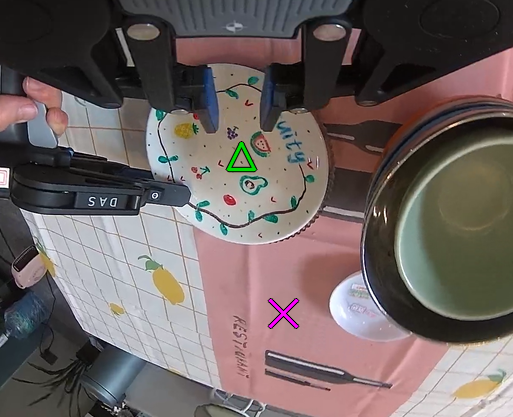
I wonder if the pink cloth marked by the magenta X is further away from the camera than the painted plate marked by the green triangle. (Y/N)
Y.
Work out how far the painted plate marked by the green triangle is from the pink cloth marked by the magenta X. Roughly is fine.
19 cm.
